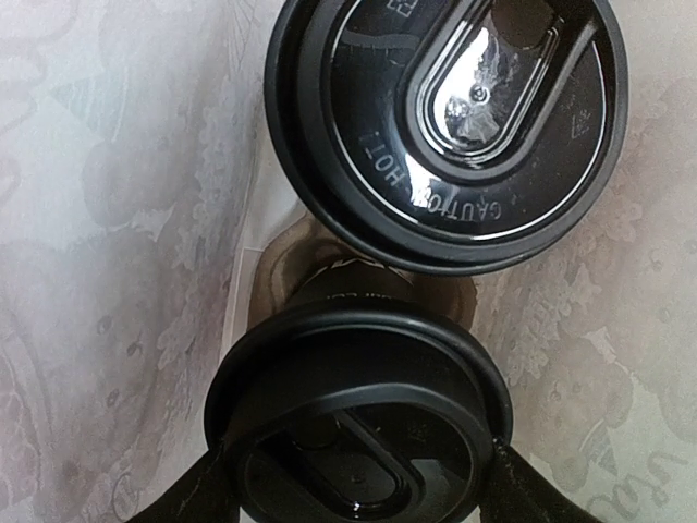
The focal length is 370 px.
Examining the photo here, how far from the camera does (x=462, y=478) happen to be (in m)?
0.080

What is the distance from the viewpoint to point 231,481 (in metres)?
0.079

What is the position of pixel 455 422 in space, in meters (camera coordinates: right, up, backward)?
(0.022, -0.034, -0.075)

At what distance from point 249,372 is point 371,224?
0.174 feet

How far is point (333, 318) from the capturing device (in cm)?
8.8

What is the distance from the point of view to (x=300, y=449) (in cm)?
8.1

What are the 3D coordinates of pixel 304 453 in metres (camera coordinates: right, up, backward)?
(-0.012, -0.045, -0.081)

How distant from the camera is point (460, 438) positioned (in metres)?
0.077

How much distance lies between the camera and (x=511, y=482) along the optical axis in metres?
0.070

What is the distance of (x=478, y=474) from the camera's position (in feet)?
0.261

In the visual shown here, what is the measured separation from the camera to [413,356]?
0.081m

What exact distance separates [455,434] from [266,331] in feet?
0.170

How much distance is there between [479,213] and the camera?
10.6cm

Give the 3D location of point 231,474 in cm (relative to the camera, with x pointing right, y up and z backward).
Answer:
(-3.1, -5.1, -7.8)
